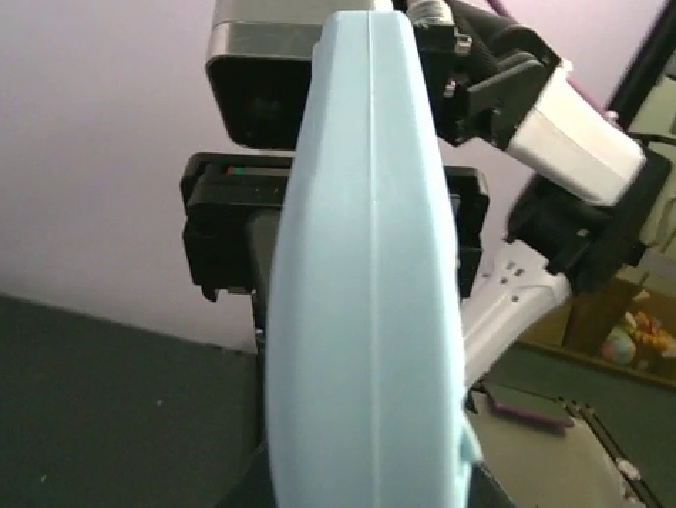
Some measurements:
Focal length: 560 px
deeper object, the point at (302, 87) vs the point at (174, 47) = point at (174, 47)
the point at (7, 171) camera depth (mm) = 661
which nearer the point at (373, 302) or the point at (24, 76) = point at (373, 302)
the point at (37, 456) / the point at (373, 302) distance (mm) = 536
